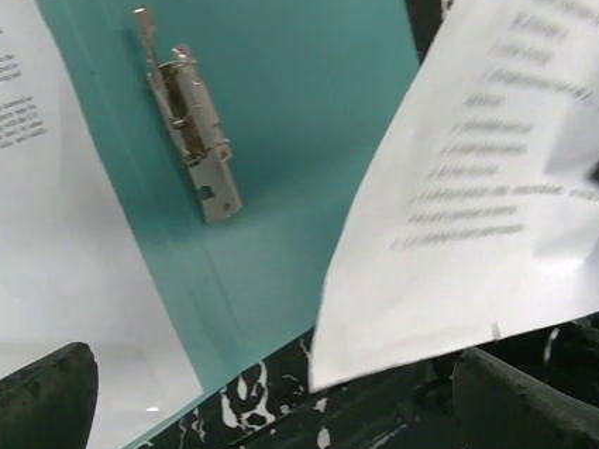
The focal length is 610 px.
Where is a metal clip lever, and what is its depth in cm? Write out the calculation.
Location: (175, 76)
Edges: (145, 8), (231, 214)
Size in pixels = sqrt((231 - 145)^2 + (214 - 8)^2) = 223 px
Actual size: about 13.0 cm
Depth = focal length * actual size / size in pixels = 610 * 13.0 / 223 = 35.6 cm
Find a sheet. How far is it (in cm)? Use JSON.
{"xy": [489, 251], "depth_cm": 25.7}
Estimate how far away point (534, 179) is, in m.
0.258
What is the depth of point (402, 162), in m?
0.185
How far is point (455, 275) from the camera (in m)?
0.245
